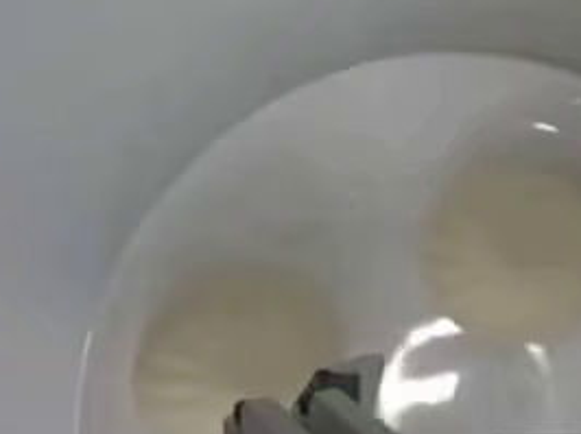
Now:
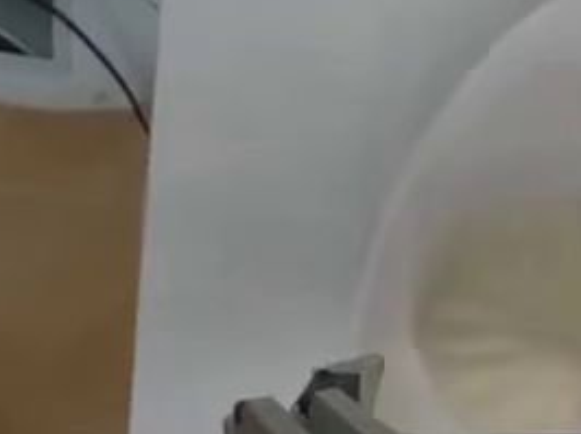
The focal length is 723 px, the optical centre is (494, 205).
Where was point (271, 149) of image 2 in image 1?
[28, 204]
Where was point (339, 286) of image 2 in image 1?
[81, 325]
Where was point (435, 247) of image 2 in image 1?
[167, 297]
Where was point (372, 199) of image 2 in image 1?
[117, 252]
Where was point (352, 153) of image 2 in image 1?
[102, 212]
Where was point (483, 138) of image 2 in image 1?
[213, 209]
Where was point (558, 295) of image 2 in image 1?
[273, 342]
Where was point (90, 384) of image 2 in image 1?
out of view
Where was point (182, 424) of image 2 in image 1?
out of view
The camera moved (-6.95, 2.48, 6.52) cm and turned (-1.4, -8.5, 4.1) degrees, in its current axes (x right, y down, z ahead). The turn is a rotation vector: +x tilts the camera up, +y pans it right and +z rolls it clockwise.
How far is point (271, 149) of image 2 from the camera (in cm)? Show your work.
Same point in image 1: (28, 204)
Lens distortion: too large to triangulate
Depth by eye ≈ 26.4 cm
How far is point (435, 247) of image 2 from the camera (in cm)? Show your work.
Same point in image 1: (167, 297)
Lens distortion: small
With the camera's turn undone = (167, 297) rotated by (1.4, 8.5, -4.1) degrees = (296, 293)
Shift in x = 296 − 435 = -139 px
Pixels from centre = 296 − 494 = -198 px
Depth = (focal length × move right − pixels from centre × move ahead) ÷ shift = (723 × (-6.95) − (-198) × 6.52) ÷ (-139) = (-5024.85 − (-1290.96)) ÷ (-139) = -3733.89 ÷ (-139) = 26.9 cm
